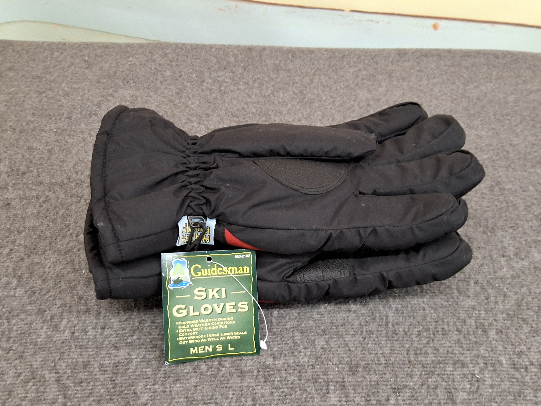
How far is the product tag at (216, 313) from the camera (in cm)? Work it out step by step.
Opposite edges: (211, 250), (210, 357)
True span ≈ 7.1 cm
Apparent span = √((211 - 210)² + (357 - 250)²) = 107 px
Focal length ≈ 390 px
Distance from the camera = focal length × true span / apparent span = 390 × 7.1 / 107 = 25.9 cm
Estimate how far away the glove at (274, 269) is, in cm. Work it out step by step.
Opposite edges: (84, 245), (461, 269)
True span ≈ 30.1 cm
Apparent span = √((461 - 84)² + (269 - 245)²) = 378 px
Distance from the camera = focal length × true span / apparent span = 390 × 30.1 / 378 = 31.1 cm
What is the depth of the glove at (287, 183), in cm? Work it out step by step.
Opposite edges: (91, 180), (484, 176)
True span ≈ 29.6 cm
Apparent span = √((484 - 91)² + (180 - 176)²) = 393 px
Distance from the camera = focal length × true span / apparent span = 390 × 29.6 / 393 = 29.4 cm
